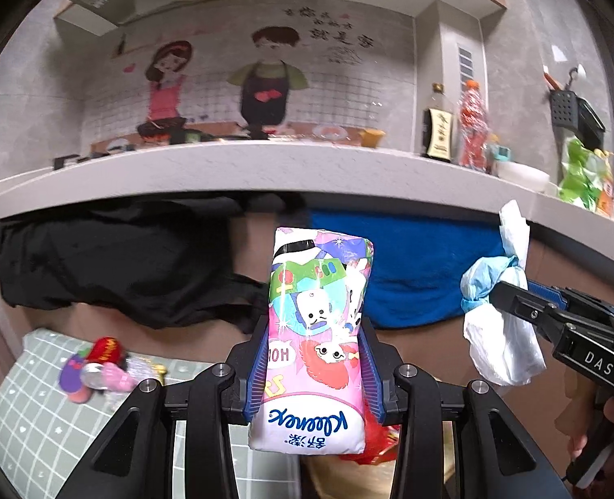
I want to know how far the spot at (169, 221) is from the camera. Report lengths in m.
0.27

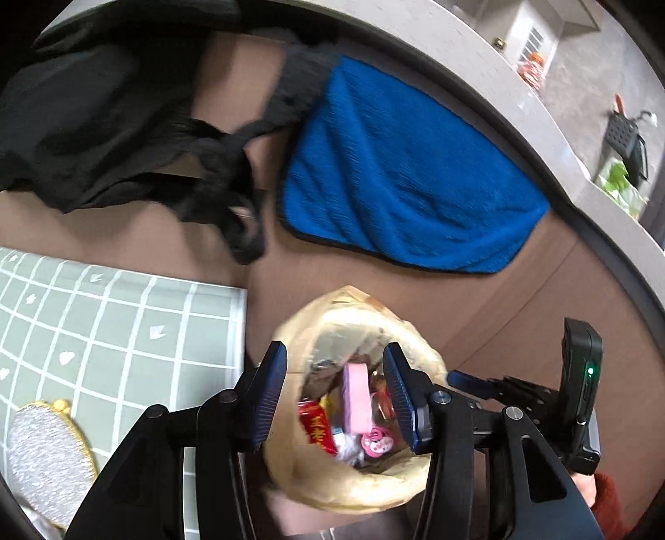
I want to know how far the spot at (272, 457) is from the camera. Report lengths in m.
0.16

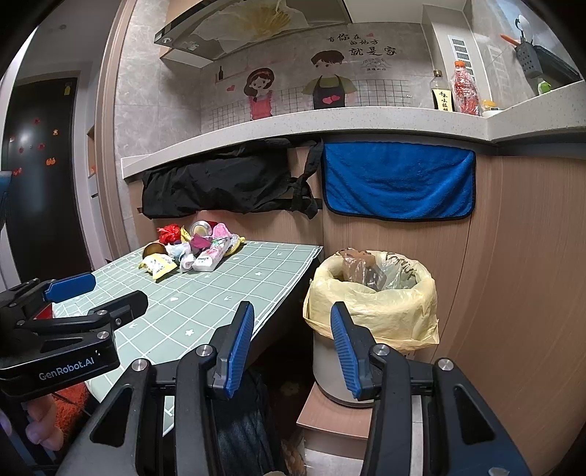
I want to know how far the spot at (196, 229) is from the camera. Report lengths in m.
0.56

